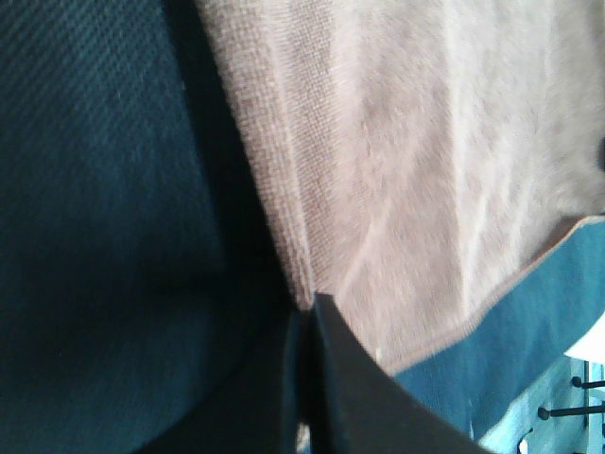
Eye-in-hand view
Could you tell me how far apart pixel 438,289 and pixel 56,234 really are?
6.0 inches
camera to pixel 407,19 longer than camera to pixel 56,234? (Y/N)
Y
Not the pixel distance, the real one: how far is pixel 128,353 from pixel 394,214?
4.3 inches
Identify whichever of pixel 128,353 and pixel 438,289 lies farther from the camera.
pixel 438,289
Depth to pixel 394,214, please.
7.2 inches
